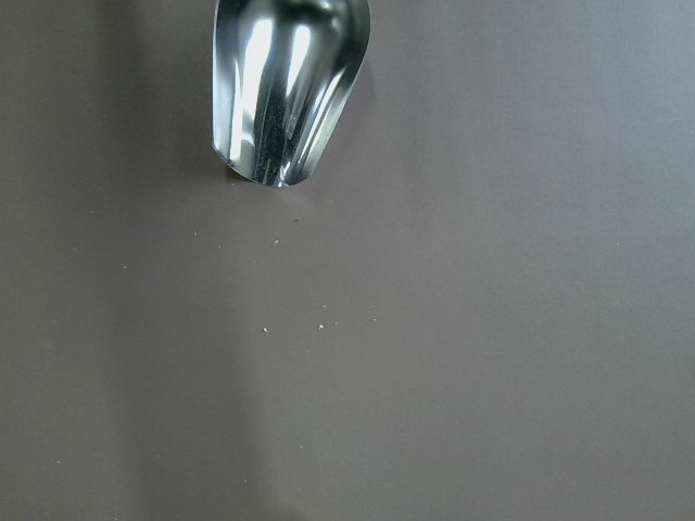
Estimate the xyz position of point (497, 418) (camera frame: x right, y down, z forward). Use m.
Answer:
(0.107, 0.115, 0.362)

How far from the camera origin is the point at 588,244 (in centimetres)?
36.0

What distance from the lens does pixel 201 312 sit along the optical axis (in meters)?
0.35

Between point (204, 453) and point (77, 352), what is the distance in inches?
4.46

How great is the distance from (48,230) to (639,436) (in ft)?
1.46

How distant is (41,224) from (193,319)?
0.12 metres

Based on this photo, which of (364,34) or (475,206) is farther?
(475,206)

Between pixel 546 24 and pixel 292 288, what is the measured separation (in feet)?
0.85

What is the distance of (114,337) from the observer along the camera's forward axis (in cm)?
35.0

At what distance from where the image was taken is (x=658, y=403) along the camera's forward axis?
0.37 meters

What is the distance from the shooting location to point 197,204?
0.35 metres

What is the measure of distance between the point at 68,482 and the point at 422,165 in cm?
33.5

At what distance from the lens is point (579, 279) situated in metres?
0.36

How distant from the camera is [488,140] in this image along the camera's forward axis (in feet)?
1.17

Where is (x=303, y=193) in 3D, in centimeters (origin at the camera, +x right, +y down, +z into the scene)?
(-3.2, -4.6, 35.2)

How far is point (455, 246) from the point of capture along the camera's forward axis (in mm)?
357

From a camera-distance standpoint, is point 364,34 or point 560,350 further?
point 560,350

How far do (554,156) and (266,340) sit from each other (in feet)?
0.80

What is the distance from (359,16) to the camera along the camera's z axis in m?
0.31

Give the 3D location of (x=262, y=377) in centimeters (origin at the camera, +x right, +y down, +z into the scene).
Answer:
(-6.1, 8.4, 35.5)
